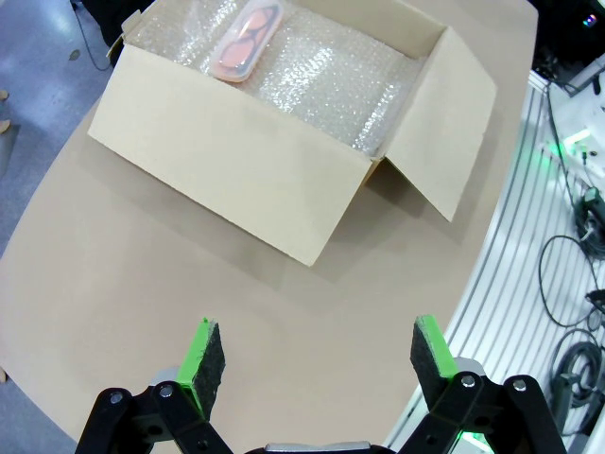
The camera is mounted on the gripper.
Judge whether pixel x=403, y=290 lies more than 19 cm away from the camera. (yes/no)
yes
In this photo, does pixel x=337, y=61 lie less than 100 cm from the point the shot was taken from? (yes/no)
yes
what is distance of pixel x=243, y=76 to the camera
around 42.0 cm
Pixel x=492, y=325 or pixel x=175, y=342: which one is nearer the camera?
pixel x=175, y=342
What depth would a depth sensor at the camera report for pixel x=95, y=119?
around 36.7 cm
